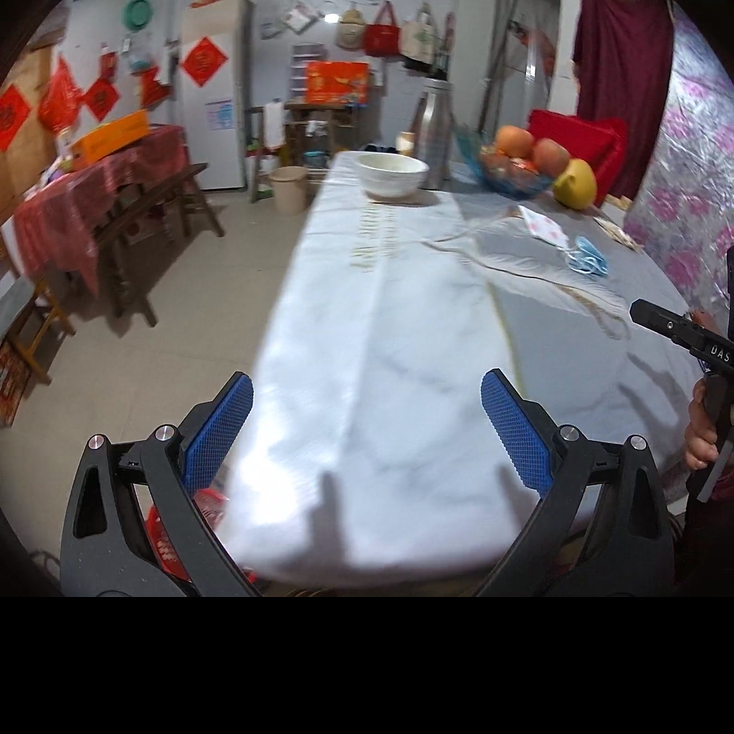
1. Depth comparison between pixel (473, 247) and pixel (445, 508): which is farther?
Pixel (473, 247).
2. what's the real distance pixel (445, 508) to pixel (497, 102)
2.50 m.
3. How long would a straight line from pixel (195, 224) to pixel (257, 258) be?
0.73 m.
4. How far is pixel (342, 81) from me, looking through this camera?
1.52 m.
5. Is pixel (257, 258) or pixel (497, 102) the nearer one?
Pixel (257, 258).
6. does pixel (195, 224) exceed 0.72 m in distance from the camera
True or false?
True.
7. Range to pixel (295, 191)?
1.73 m.
